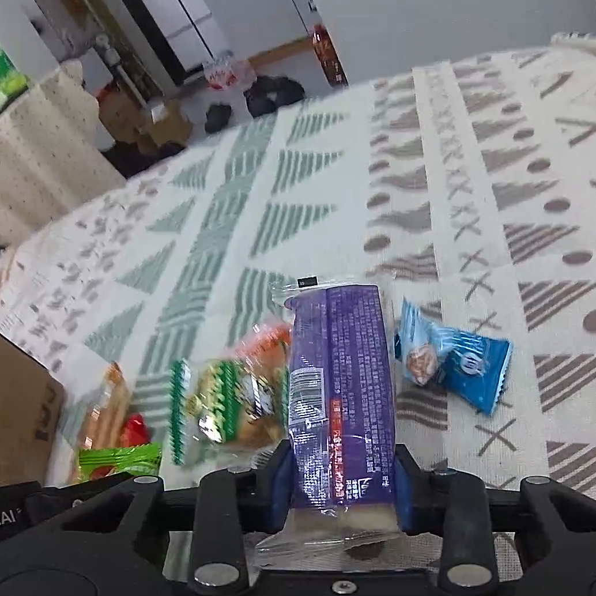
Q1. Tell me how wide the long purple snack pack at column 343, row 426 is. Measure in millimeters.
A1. Around 33 millimeters.

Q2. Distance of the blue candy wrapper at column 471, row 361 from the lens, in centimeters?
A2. Around 18.5 centimeters.

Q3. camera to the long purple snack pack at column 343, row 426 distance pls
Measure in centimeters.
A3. Around 13.3 centimeters.

